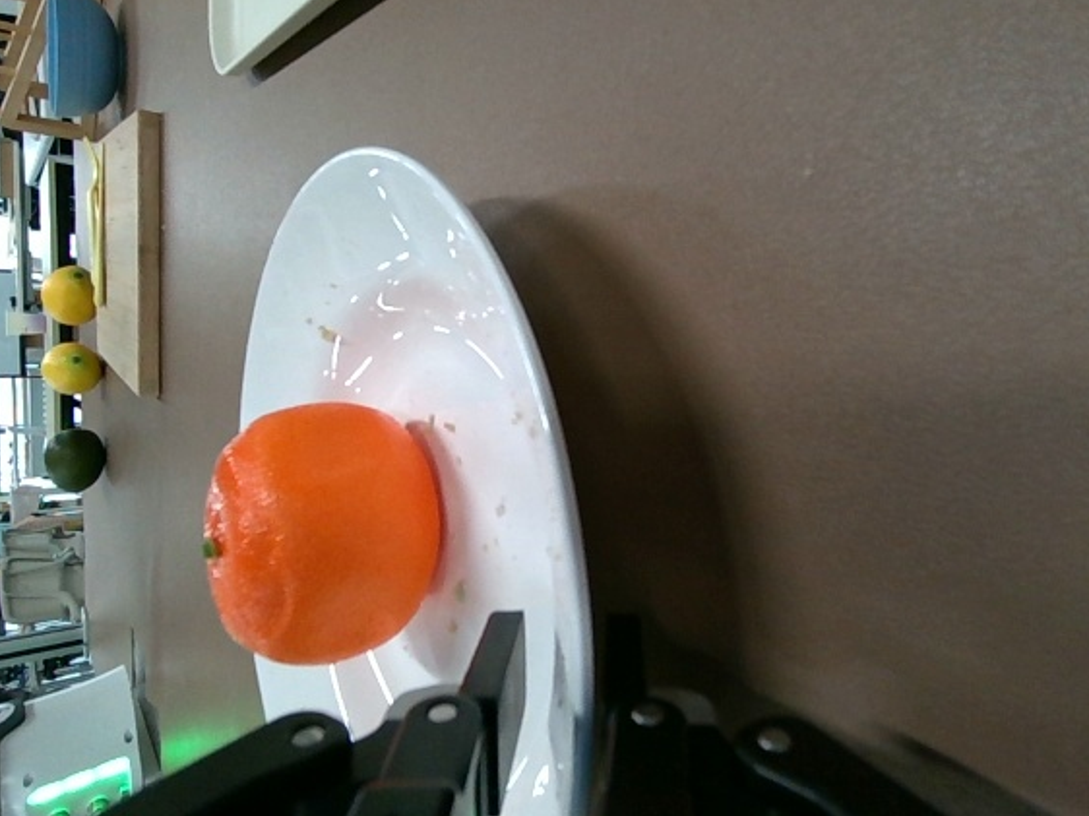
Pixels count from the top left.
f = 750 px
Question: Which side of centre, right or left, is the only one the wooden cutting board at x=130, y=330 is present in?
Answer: left

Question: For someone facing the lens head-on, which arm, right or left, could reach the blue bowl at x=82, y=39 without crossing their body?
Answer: right

